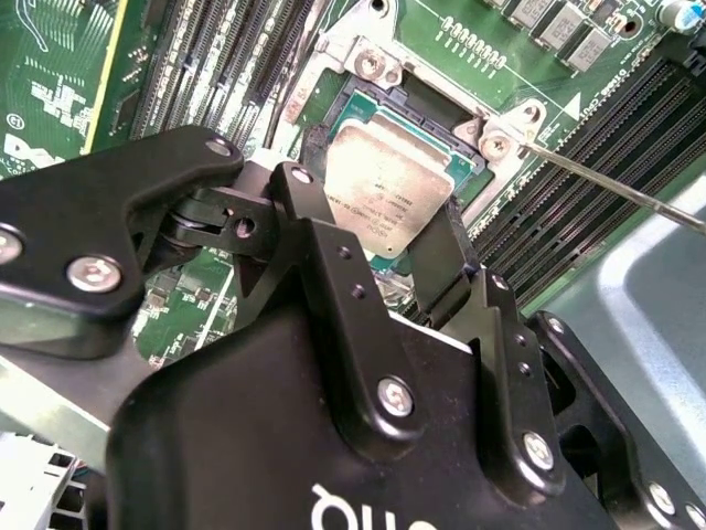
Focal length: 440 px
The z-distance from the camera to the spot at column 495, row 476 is 7.1 centimeters.
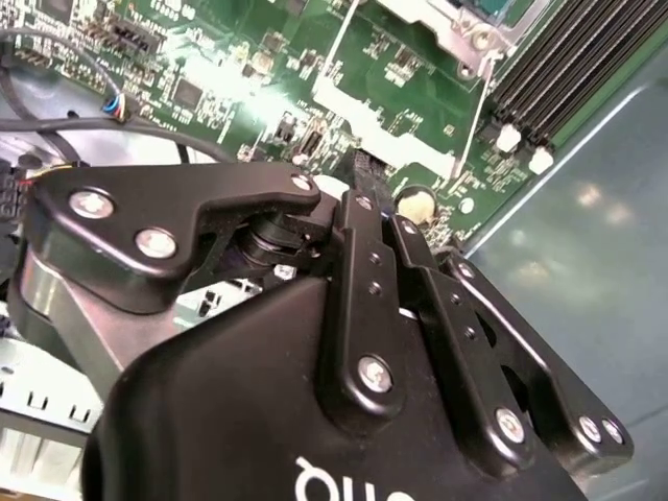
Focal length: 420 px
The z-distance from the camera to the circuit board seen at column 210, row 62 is 17.8 centimeters.
